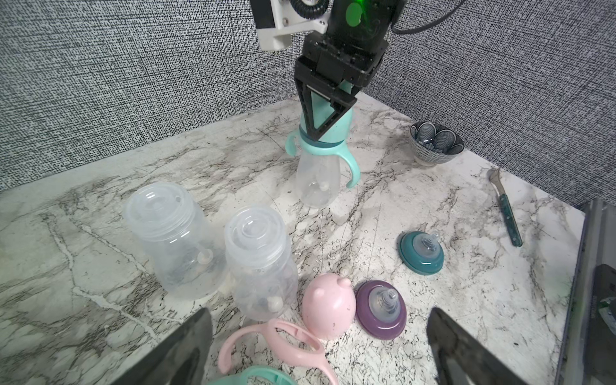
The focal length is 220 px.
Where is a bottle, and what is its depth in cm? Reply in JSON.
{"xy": [163, 215], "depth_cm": 18.2}
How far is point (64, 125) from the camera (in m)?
0.367
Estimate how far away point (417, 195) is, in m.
0.417
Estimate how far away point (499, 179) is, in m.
0.453
